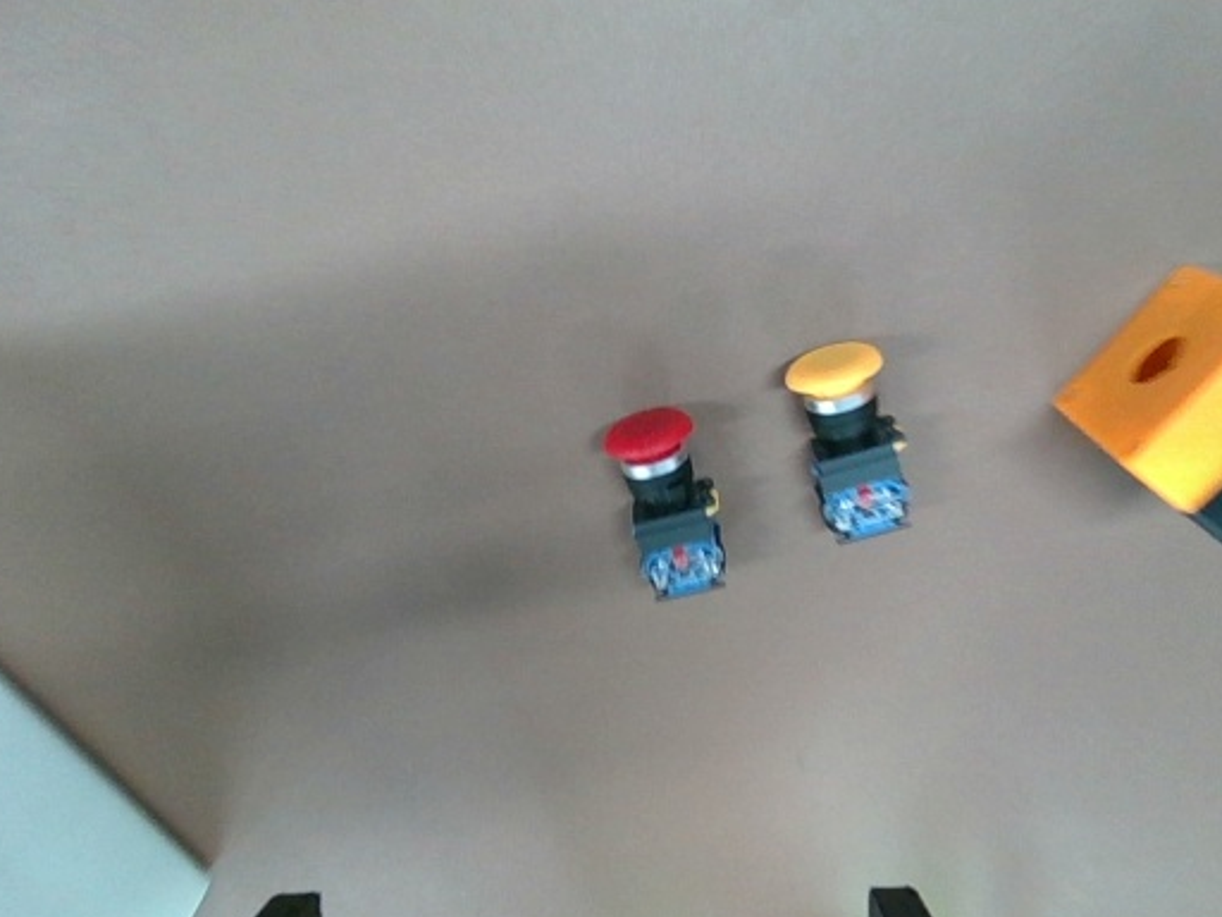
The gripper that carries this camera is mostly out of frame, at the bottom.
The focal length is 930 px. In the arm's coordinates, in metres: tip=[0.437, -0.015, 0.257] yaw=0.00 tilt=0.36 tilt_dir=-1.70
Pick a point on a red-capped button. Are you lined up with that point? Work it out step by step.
Red-capped button: at (647, 435)
Where the gripper would land: (650, 450)
Error right in the image ≈ -0.001 m
Error up in the image ≈ 0.004 m
Image right, in the arm's axes = (cos(yaw), sin(yaw)) = (cos(0.00), sin(0.00)) = (1.000, 0.000)
Image up, in the arm's axes = (-sin(yaw), cos(yaw)) = (0.000, 1.000)
Move = error right · image right + error up · image up = -0.001 · (1.000, 0.000) + 0.004 · (0.000, 1.000) = (-0.001, 0.004) m
New position = tip + move = (0.437, -0.015) + (-0.001, 0.004) = (0.436, -0.011) m
Length of the move = √((-0.001)² + 0.004²) = 0.004 m
Lined up (within 0.02 m)? 0.004 < 0.02, so yes
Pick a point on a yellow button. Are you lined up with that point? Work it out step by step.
Yellow button: at (829, 373)
Where the gripper would land: (650, 450)
Error right in the image ≈ 0.070 m
Error up in the image ≈ 0.032 m
Image right, in the arm's axes = (cos(yaw), sin(yaw)) = (cos(0.00), sin(0.00)) = (1.000, 0.000)
Image up, in the arm's axes = (-sin(yaw), cos(yaw)) = (0.000, 1.000)
Move = error right · image right + error up · image up = 0.070 · (1.000, 0.000) + 0.032 · (0.000, 1.000) = (0.070, 0.032) m
New position = tip + move = (0.437, -0.015) + (0.070, 0.032) = (0.507, 0.017) m
Length of the move = √(0.070² + 0.032²) = 0.077 m
Lined up (within 0.02 m)? 0.077 ≥ 0.02, so no
